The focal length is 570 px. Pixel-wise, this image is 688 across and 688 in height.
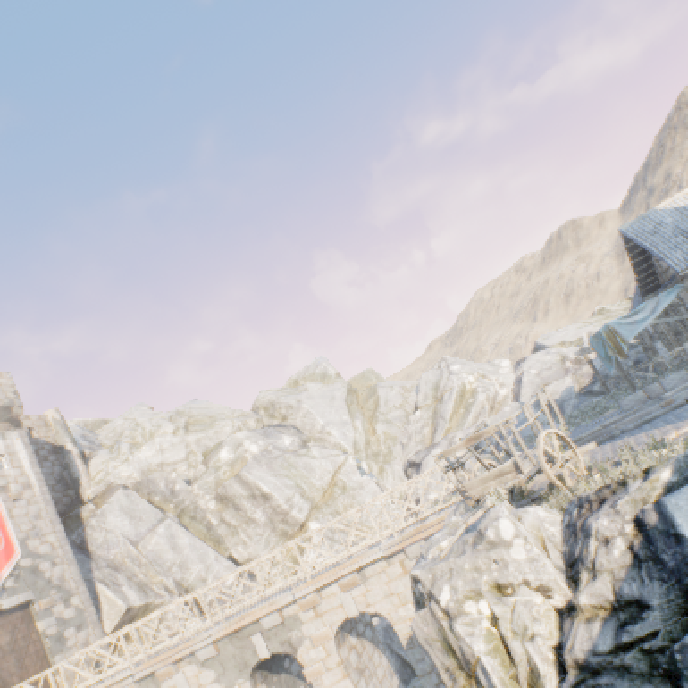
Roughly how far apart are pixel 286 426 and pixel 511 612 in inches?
1342

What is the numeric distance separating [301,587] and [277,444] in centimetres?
2121

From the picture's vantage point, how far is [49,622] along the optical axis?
75.2ft

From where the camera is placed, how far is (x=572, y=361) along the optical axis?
37.0 metres

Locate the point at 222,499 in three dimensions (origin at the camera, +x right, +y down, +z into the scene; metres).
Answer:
(-7.54, 9.80, 34.99)

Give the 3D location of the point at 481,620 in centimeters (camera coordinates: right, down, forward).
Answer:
(174, 352, 701)

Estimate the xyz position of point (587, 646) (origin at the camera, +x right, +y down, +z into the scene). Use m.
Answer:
(2.53, 3.17, 5.77)

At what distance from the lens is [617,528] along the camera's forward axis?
20.4 feet

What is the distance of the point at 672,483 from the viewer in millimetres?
5974

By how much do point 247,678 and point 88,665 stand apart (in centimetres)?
1109

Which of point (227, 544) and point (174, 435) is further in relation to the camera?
point (174, 435)

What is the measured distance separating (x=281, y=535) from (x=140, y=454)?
413 inches

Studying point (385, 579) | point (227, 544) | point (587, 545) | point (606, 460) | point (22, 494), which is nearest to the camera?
point (587, 545)

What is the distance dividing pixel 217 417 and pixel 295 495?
10728 millimetres

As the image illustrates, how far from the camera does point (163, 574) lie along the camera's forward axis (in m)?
29.6

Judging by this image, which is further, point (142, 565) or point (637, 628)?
point (142, 565)

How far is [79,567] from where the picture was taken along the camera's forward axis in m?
27.9

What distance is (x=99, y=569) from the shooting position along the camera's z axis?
1117 inches

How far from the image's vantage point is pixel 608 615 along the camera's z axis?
5.82 meters

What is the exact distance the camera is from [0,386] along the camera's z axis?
27227 millimetres

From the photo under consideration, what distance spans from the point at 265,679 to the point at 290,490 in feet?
56.8

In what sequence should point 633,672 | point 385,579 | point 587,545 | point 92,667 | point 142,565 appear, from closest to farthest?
point 633,672 → point 587,545 → point 385,579 → point 92,667 → point 142,565
